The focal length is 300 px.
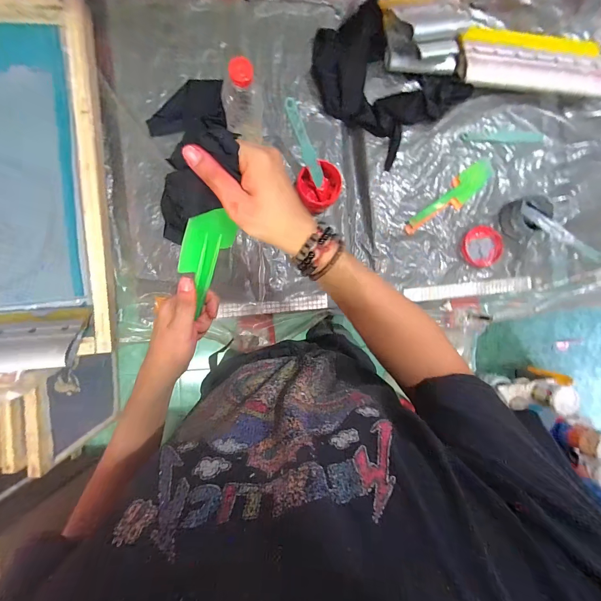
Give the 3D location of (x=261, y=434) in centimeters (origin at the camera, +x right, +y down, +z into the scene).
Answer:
(-3.6, 12.4, 28.1)

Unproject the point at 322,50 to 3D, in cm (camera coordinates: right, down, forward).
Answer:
(4.7, -54.1, 65.5)

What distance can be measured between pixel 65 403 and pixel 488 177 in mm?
1505

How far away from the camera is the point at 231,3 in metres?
0.629

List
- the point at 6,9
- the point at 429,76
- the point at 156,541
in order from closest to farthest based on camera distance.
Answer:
1. the point at 156,541
2. the point at 6,9
3. the point at 429,76

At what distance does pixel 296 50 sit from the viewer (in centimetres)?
64.6

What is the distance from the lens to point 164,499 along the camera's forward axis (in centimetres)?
21.7

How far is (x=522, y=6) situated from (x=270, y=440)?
3.482 ft

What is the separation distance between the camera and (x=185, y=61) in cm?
61.7

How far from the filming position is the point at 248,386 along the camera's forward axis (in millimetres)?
370

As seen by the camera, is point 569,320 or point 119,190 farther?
point 569,320

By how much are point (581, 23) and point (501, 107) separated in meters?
0.293

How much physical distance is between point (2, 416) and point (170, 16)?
3.972ft

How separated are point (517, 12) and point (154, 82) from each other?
845mm

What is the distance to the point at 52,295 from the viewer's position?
0.582 m

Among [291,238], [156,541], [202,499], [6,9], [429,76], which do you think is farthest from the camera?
[429,76]

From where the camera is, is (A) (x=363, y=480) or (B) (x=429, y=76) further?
(B) (x=429, y=76)

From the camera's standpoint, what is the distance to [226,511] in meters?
0.203

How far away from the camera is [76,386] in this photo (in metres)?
1.145

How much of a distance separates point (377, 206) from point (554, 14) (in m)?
0.613

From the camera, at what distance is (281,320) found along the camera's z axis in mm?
665

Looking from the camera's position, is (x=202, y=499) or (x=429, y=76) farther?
(x=429, y=76)

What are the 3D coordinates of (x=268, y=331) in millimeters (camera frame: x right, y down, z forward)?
(-71, 68, 665)
